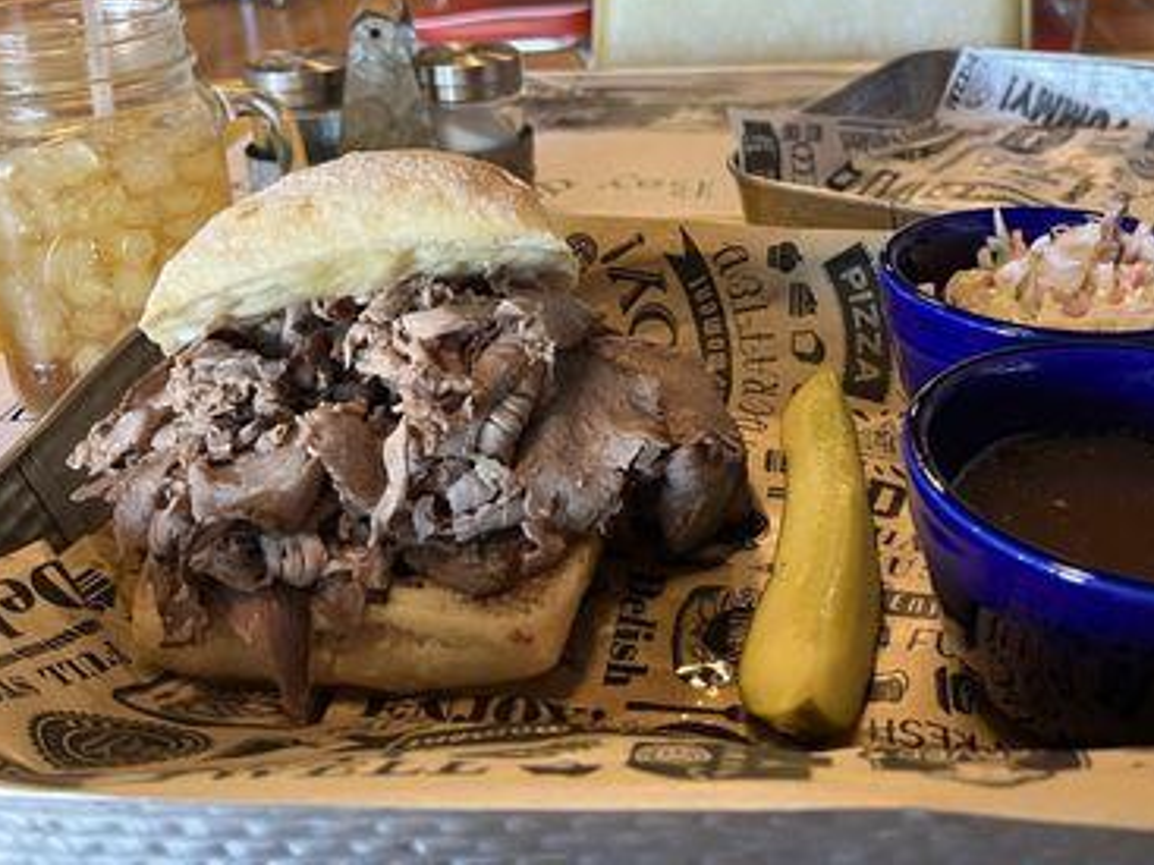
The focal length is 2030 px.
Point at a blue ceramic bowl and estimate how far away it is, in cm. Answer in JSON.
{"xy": [1124, 621], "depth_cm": 41.2}
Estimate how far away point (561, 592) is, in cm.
47.7
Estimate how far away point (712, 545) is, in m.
0.519
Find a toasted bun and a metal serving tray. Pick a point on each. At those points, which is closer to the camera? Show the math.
Toasted bun: pixel (404, 633), depth ≈ 46.8 cm
Metal serving tray: pixel (1064, 99), depth ≈ 75.8 cm
Compare the depths: 46.8 < 75.8
Closer: toasted bun
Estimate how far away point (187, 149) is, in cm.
58.5
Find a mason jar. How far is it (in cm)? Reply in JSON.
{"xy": [83, 168], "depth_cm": 56.4}
